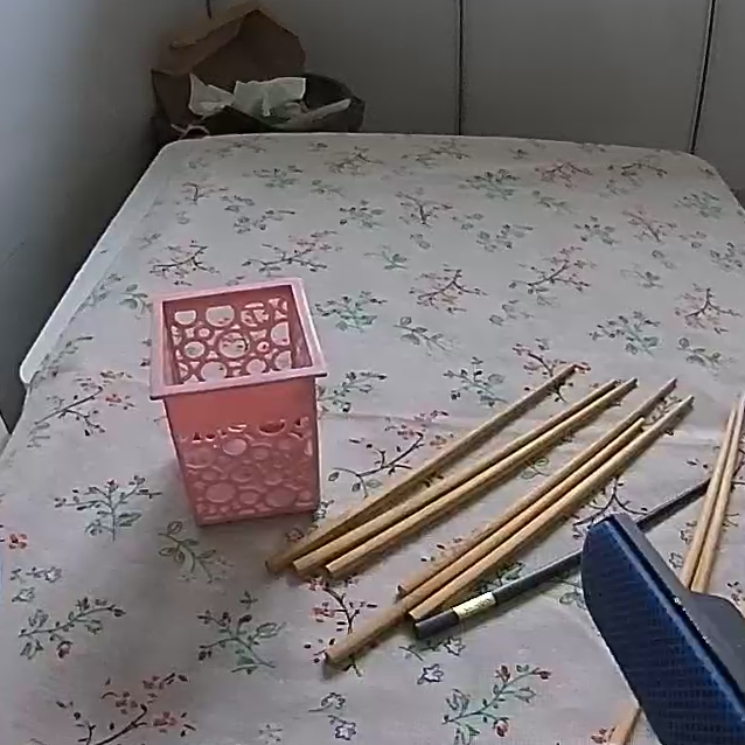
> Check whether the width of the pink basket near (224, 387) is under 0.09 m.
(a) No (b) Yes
b
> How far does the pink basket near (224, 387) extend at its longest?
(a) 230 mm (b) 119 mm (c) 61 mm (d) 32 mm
b
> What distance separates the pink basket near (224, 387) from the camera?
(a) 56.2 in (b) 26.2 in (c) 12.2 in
c
